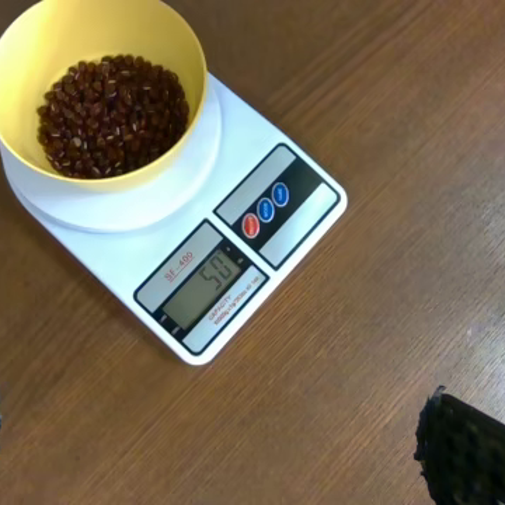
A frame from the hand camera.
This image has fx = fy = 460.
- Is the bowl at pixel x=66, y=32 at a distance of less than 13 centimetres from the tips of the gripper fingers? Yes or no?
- No
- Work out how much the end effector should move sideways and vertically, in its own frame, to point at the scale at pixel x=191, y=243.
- Left: 1.5 centimetres and down: 4.9 centimetres
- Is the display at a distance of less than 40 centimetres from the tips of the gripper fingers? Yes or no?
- Yes
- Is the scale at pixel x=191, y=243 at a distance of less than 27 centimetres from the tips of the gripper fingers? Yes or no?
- Yes
